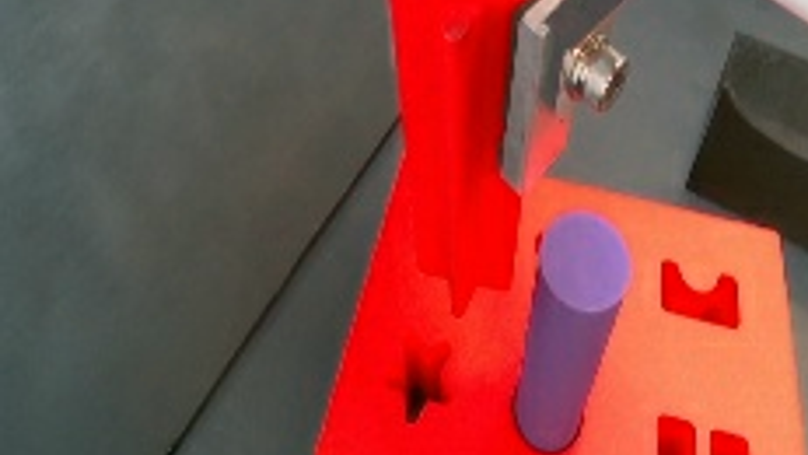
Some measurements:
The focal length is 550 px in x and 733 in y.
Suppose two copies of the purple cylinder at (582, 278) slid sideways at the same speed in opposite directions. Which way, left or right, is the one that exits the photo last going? left
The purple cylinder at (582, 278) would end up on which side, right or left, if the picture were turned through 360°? right
